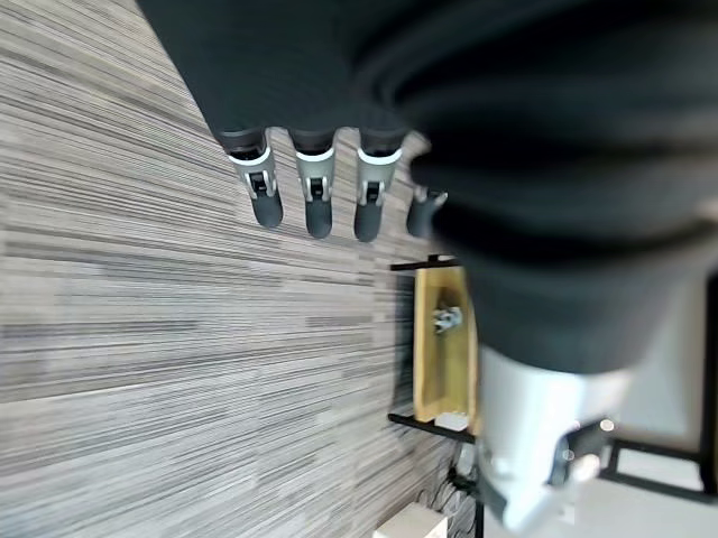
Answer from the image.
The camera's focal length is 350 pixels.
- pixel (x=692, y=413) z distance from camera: 89.1 centimeters
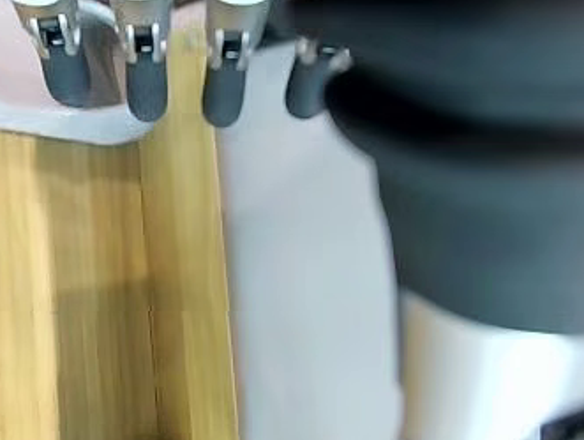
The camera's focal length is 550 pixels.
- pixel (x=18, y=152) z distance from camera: 33.3 centimeters
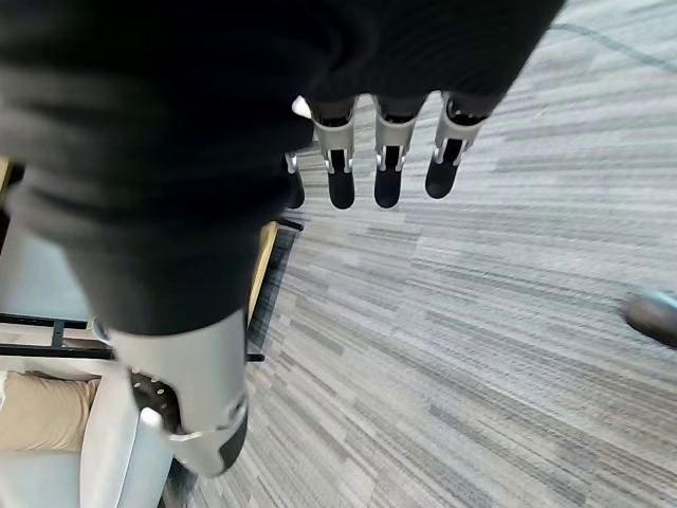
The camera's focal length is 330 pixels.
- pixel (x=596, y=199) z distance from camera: 56.8 centimeters
